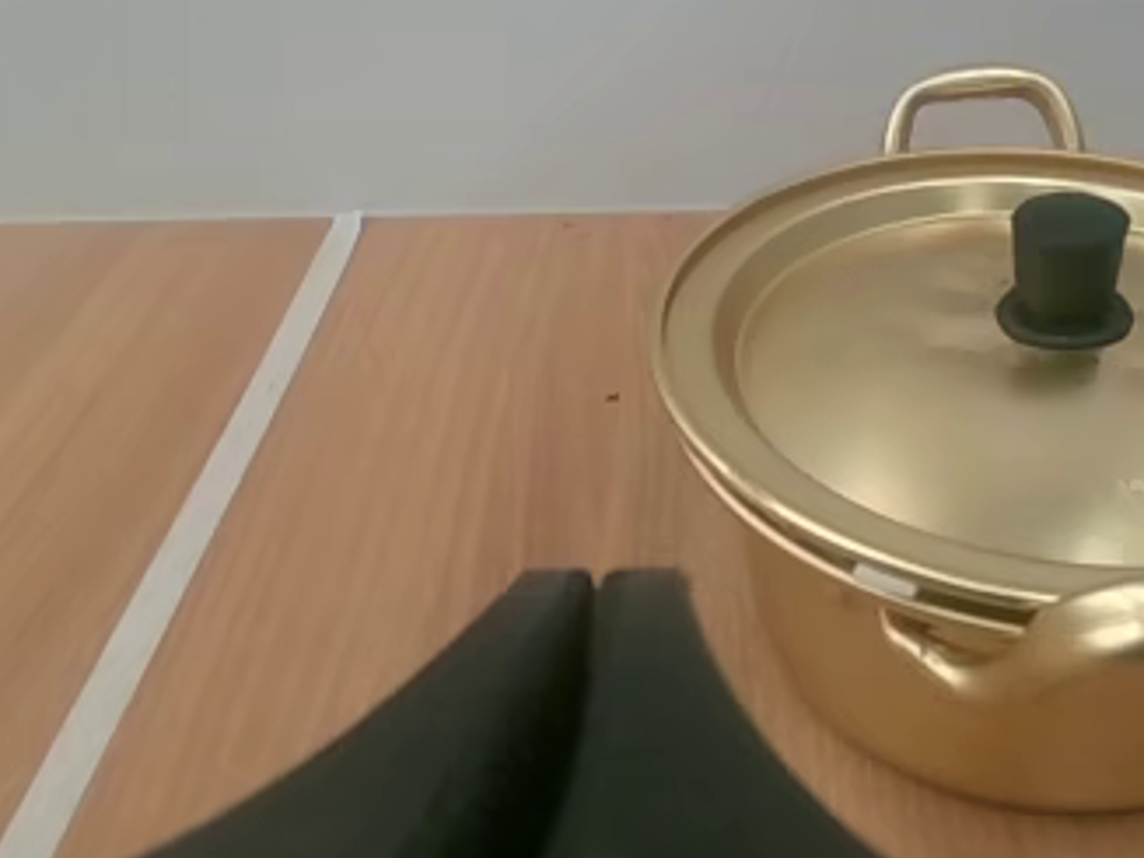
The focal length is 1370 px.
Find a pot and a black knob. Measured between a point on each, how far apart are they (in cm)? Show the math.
Pot: at (1086, 558), depth: about 23.4 cm
Black knob: at (1068, 271), depth: about 27.0 cm
Offset in the image plane: about 5.1 cm
Depth offset = 27.0 - 23.4 = 3.6 cm
Distance = sqrt(offset in the image plane^2 + depth offset^2) = sqrt(5.1^2 + 3.6^2) = 6.2 cm
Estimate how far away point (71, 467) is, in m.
0.37
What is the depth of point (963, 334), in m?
0.28
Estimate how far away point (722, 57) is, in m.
0.47
